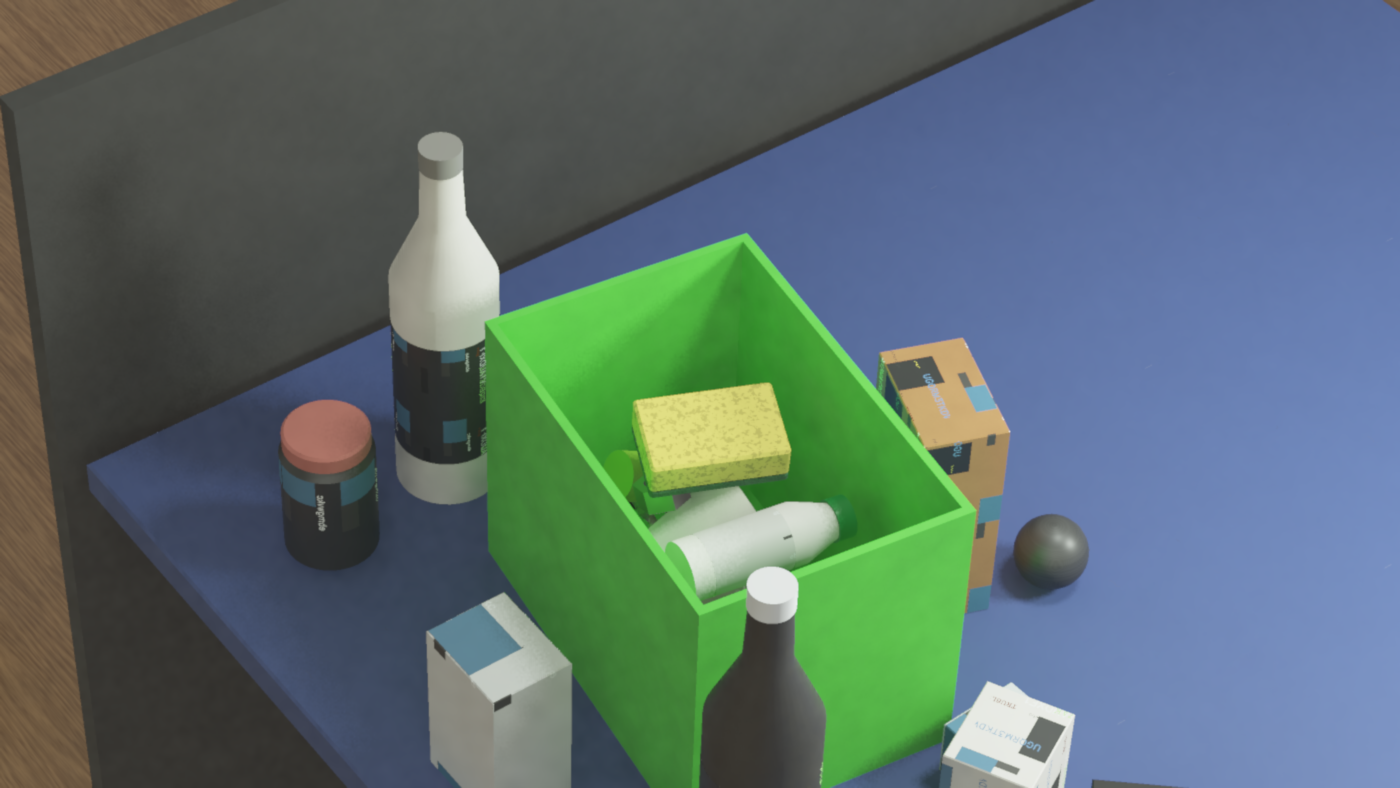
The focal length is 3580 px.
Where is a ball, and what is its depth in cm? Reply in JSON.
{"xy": [1051, 551], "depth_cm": 248.9}
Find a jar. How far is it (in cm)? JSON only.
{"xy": [329, 485], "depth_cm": 245.2}
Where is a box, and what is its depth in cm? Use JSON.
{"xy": [498, 701], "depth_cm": 226.3}
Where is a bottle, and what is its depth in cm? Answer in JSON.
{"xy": [441, 336], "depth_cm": 245.7}
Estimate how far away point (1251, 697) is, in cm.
245.7
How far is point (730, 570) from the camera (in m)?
2.333
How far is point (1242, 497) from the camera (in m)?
2.598
